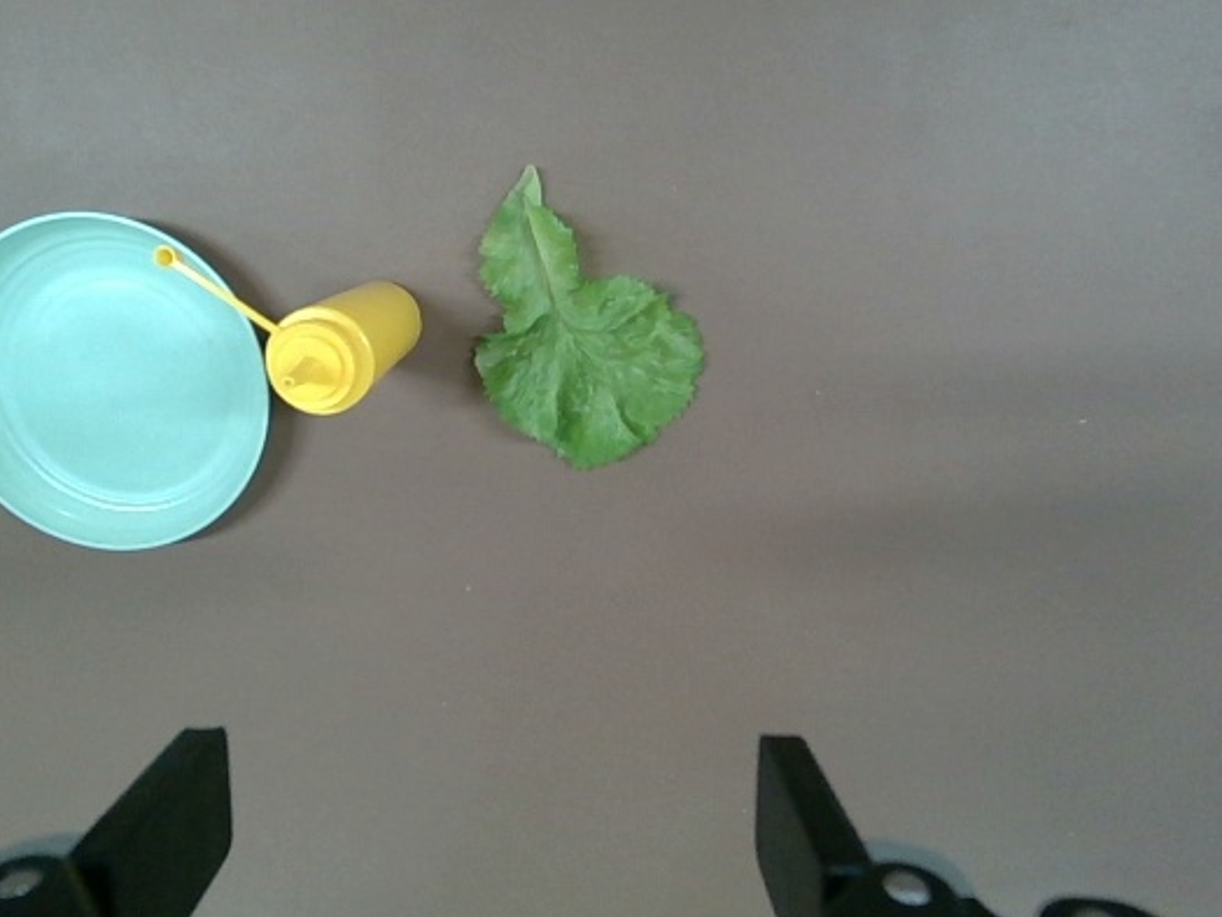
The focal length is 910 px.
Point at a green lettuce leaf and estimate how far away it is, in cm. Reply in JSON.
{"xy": [593, 365], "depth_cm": 51.8}
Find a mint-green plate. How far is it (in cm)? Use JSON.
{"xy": [101, 393], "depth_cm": 53.8}
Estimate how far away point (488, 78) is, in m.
0.493
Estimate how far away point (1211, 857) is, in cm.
58.5
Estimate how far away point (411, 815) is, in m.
0.604
